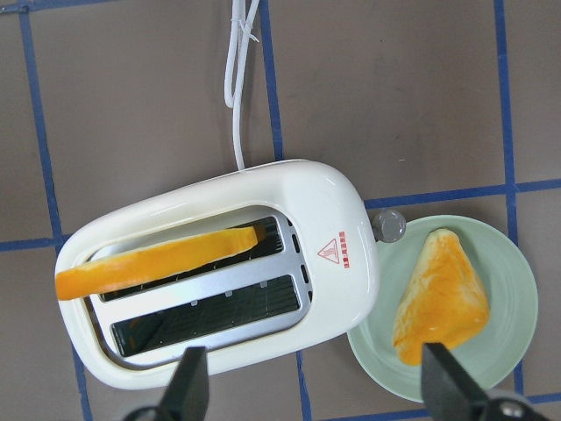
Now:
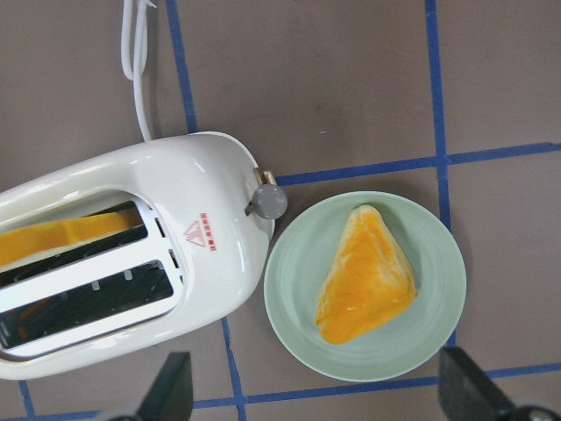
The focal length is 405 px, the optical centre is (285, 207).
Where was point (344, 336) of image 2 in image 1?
hidden
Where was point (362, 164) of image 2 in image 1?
[437, 191]
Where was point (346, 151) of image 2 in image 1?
[423, 178]
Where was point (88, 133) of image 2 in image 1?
[178, 157]
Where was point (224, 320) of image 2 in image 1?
hidden
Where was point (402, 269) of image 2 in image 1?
[480, 291]
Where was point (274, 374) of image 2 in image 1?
[345, 396]
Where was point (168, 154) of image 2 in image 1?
[309, 174]
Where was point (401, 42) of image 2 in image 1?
[475, 80]
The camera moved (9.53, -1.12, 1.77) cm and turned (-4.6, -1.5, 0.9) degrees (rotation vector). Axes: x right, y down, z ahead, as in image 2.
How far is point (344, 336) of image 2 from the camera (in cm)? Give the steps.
Same point in image 1: hidden, so can't triangulate
Depth ≈ 40.3 cm
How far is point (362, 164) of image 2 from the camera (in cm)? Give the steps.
Same point in image 1: (437, 191)
Lens distortion: small
With the camera's turn undone = (437, 191) rotated by (4.6, 1.5, -0.9) degrees = (450, 155)
Parallax in x = 450 - 362 = 88 px
Pixels from centre = 450 - 285 = 165 px
Depth = (focal length * move right - pixels from centre * move ahead) / parallax = (405 * 9.53 - 165 * 1.77) / 88 = (3859.65 - 292.05) / 88 = 3567.6 / 88 = 40.5 cm
